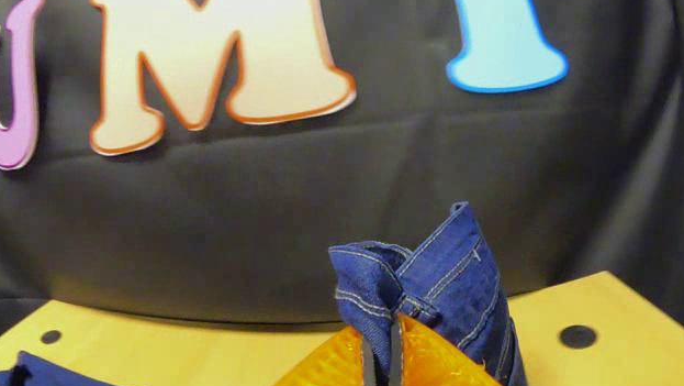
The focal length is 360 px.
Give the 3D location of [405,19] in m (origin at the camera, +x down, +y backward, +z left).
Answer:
(-0.269, -0.421, -0.082)

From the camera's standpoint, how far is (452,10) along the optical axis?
408 mm

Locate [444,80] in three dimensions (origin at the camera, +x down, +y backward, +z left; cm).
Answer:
(-17.3, -44.2, -13.8)

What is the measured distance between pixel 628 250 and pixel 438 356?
61.3 cm

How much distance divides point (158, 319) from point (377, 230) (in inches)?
18.86

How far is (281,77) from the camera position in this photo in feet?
1.435

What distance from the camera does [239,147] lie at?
18.63 inches

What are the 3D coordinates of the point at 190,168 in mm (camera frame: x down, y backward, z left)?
(-36, -482, 224)

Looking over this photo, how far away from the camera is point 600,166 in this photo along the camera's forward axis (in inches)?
18.91

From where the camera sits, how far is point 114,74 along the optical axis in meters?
0.430

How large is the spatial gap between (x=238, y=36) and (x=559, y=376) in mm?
673

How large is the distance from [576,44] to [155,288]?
858 mm

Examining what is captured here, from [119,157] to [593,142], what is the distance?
770 millimetres

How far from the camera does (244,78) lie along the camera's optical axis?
1.425 ft

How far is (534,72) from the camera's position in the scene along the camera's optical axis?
43.0cm

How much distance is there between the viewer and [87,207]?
0.506 metres

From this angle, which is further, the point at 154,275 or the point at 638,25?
the point at 154,275

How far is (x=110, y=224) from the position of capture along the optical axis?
517mm

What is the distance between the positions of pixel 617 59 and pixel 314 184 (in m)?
0.539
